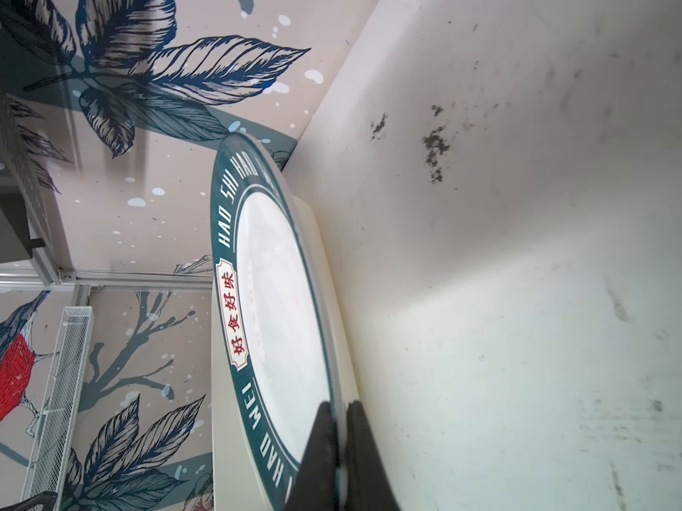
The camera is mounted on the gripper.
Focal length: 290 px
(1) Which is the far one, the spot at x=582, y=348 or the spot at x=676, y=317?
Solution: the spot at x=582, y=348
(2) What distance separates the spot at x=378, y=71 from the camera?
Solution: 0.327m
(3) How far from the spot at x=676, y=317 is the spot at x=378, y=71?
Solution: 0.317m
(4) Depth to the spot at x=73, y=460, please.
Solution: 0.663m
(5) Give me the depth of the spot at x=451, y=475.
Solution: 0.214m
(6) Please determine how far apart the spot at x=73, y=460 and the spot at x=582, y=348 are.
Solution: 0.983m
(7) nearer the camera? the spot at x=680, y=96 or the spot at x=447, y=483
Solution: the spot at x=680, y=96
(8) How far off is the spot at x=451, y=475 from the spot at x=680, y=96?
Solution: 0.248m
